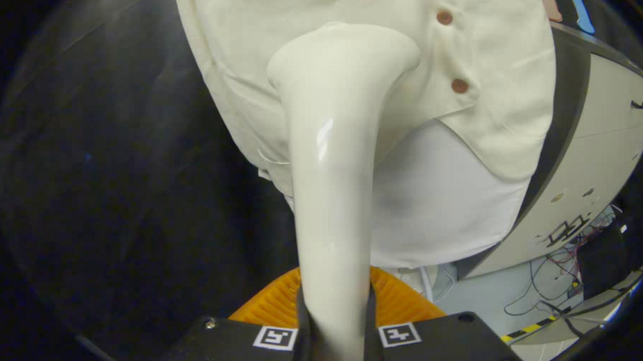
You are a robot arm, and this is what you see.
- the black-and-white square marker at column 399, row 335 to the white cloth at column 440, row 203 dist: 23 cm.
- the spot at pixel column 308, row 236 to the steamer at column 333, row 196 dist: 2 cm.
- the steamer at column 333, row 196 depth from viewpoint: 9 cm.
- real distance the spot at pixel column 452, row 139 to the spot at pixel column 442, row 20: 14 cm.
- range the spot at pixel column 449, row 207 to the spot at pixel column 239, row 67: 30 cm.
- estimated depth of the spot at pixel column 324, row 255: 9 cm.
- estimated depth of the black-and-white square marker at column 399, row 335: 6 cm.
